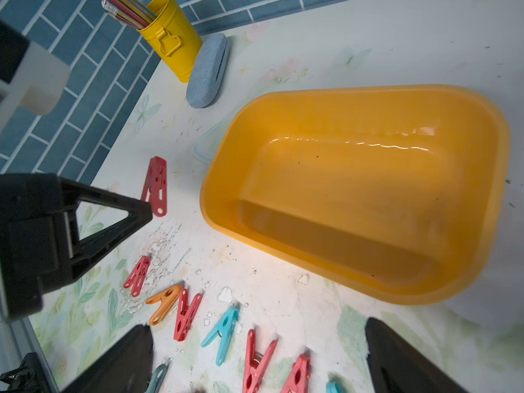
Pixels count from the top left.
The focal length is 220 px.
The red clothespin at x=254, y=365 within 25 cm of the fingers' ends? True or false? True.
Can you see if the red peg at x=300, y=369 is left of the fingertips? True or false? False.
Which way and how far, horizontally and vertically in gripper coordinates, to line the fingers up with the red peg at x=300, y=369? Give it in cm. Right by 4.3 cm, then down by 12.6 cm.
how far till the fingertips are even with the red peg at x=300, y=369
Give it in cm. 5.6 cm.
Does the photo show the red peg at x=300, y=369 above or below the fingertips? Below.
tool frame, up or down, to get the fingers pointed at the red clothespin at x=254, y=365 Down.
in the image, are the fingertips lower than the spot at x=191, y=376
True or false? False.
